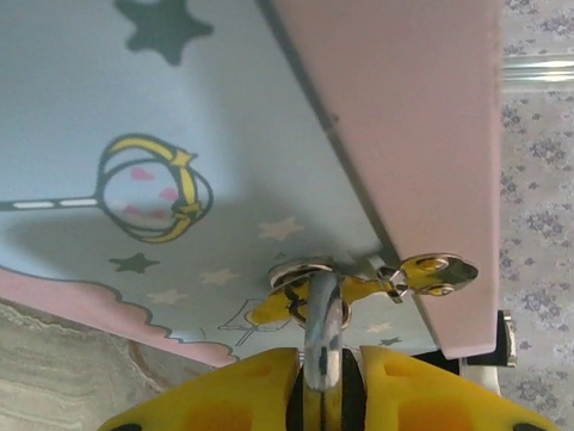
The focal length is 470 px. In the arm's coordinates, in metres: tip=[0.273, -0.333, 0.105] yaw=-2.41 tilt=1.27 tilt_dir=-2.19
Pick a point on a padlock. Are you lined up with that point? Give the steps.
Padlock: pixel (320, 313)
Spot straight below the gripper: (4, 309)
Gap right in the image ≈ -0.014 m (measured in the arm's xy plane; from this camera angle, the point appears right of the landing spot)
Gap up in the image ≈ 0.020 m
Image right, in the arm's axes = (cos(yaw), sin(yaw)) = (cos(-2.41), sin(-2.41)) = (-0.744, -0.668)
Image up, in the arm's axes = (-sin(yaw), cos(yaw)) = (0.668, -0.744)
Move = gap right * image right + gap up * image up = -0.014 * (-0.744, -0.668) + 0.020 * (0.668, -0.744) = (0.024, -0.006) m
New position = tip + move = (0.273, -0.333) + (0.024, -0.006) = (0.297, -0.339) m
Length of the move = sqrt(0.024^2 + (-0.006)^2) = 0.025 m
Lined up (within 0.02 m)? 0.025 >= 0.02, so no
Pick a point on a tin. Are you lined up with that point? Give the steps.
Tin: pixel (110, 92)
Spot straight below the gripper: (4, 309)
Gap right in the image ≈ -0.041 m (measured in the arm's xy plane; from this camera angle, the point appears right of the landing spot)
Gap up in the image ≈ 0.055 m
Image right, in the arm's axes = (cos(yaw), sin(yaw)) = (cos(-2.41), sin(-2.41)) = (-0.744, -0.668)
Image up, in the arm's axes = (-sin(yaw), cos(yaw)) = (0.668, -0.744)
Move = gap right * image right + gap up * image up = -0.041 * (-0.744, -0.668) + 0.055 * (0.668, -0.744) = (0.067, -0.014) m
New position = tip + move = (0.273, -0.333) + (0.067, -0.014) = (0.340, -0.347) m
Length of the move = sqrt(0.067^2 + (-0.014)^2) = 0.068 m
Lined up (within 0.02 m)? 0.068 >= 0.02, so no
